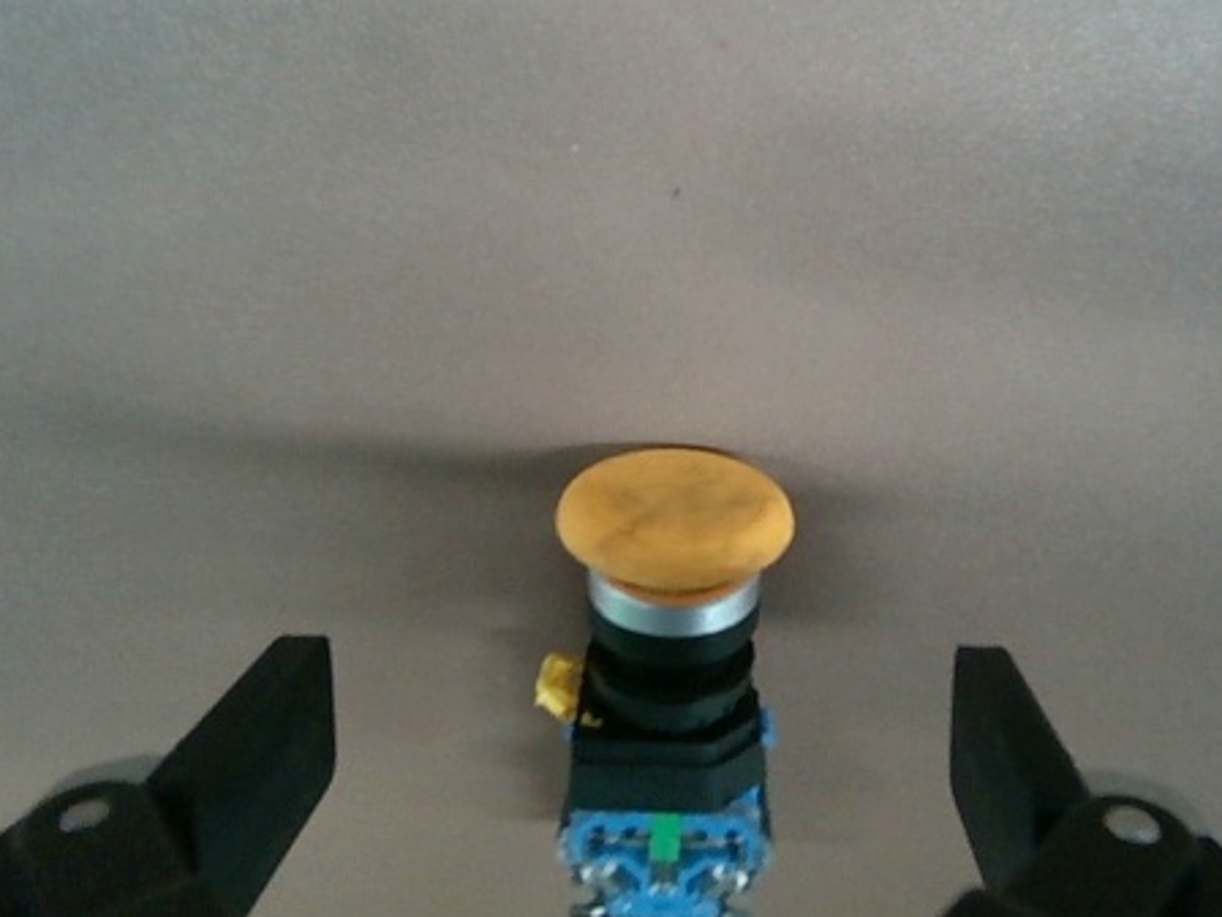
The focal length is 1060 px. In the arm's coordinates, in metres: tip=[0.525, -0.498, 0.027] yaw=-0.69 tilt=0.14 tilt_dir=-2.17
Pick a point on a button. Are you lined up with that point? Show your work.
Button: pixel (668, 703)
Going straight down, the gripper lands at: (647, 673)
Gap right in the image ≈ 0.003 m
Gap up in the image ≈ -0.005 m
Image right, in the arm's axes = (cos(yaw), sin(yaw)) = (cos(-0.69), sin(-0.69)) = (0.771, -0.637)
Image up, in the arm's axes = (-sin(yaw), cos(yaw)) = (0.637, 0.771)
Move = gap right · image right + gap up · image up = 0.003 · (0.771, -0.637) + (-0.005) · (0.637, 0.771) = (-0.001, -0.006) m
Goal = tip + move = (0.525, -0.498) + (-0.001, -0.006) = (0.524, -0.504) m
Length of the move = √((-0.001)² + (-0.006)²) = 0.006 m
Lined up (within 0.02 m)? 0.006 < 0.02, so yes
